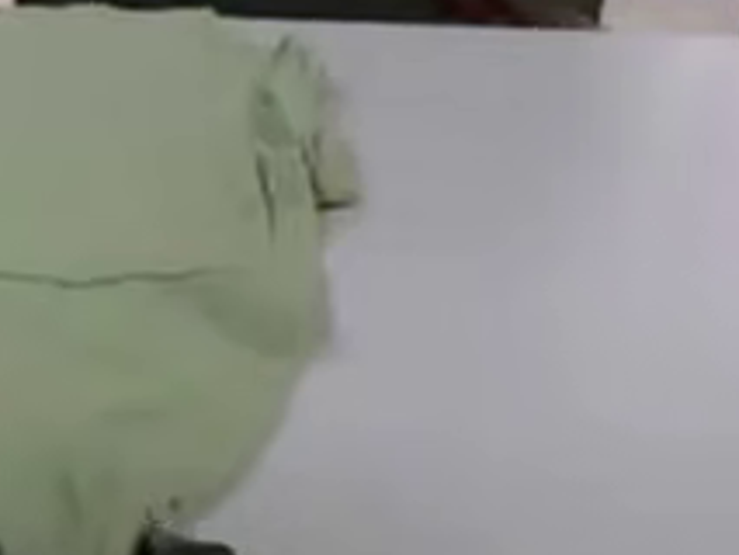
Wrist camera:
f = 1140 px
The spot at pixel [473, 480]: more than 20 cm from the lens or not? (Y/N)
Y.
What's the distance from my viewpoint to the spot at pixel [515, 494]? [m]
The camera is 0.302 m from the spot at pixel [515, 494].
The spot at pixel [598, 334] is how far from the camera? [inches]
Roughly 15.3 in.
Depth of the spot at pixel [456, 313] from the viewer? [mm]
It's 385 mm away.
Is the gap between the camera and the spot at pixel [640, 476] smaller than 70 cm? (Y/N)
Y.
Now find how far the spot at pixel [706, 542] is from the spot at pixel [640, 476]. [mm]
28 mm or so.
